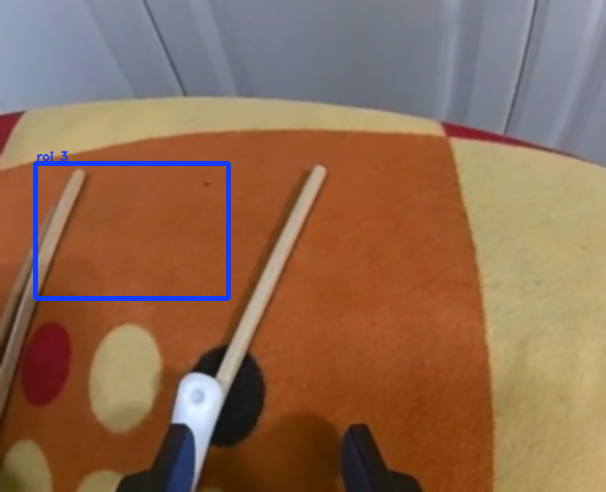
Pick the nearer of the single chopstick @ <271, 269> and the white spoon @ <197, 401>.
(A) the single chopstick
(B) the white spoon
(B)
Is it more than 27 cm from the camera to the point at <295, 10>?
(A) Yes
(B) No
(A)
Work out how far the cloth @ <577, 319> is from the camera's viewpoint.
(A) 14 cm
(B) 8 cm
(A)
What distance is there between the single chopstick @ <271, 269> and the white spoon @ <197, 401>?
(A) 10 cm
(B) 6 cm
(B)
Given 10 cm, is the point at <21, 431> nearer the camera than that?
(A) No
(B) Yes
(A)
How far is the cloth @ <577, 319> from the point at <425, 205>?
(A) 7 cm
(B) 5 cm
(A)
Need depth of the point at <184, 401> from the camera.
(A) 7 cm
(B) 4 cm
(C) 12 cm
(C)
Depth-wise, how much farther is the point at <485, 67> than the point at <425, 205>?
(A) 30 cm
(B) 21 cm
(A)
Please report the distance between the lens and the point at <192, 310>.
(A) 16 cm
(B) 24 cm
(A)
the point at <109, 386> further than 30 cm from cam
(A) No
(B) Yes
(A)
